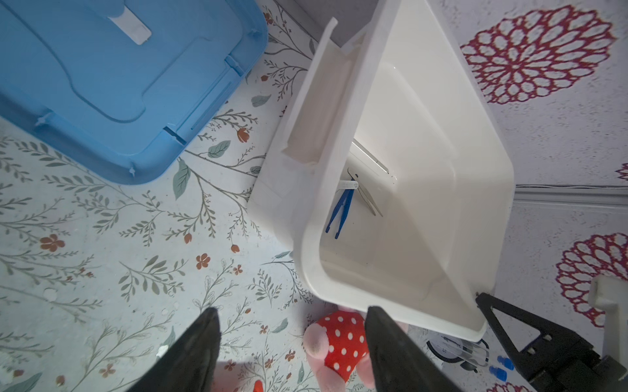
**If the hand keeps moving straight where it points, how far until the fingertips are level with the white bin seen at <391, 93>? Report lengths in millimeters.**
I'd say 241 millimeters.

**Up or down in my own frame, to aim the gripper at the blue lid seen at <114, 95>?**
For pointing at the blue lid seen at <114, 95>, the required vertical shift in gripper coordinates is up.

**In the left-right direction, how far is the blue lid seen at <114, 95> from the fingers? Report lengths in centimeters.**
Roughly 16.7 centimeters left for the blue lid seen at <114, 95>.

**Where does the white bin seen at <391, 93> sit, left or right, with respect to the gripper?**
Going by the photo, right.

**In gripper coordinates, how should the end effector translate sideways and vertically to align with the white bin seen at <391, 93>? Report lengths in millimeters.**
In the end effector's frame, pointing the fingers straight at the white bin seen at <391, 93> calls for a shift of 126 millimeters right and 70 millimeters up.

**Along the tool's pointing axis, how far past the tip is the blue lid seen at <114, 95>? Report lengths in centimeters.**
About 16.5 centimeters.

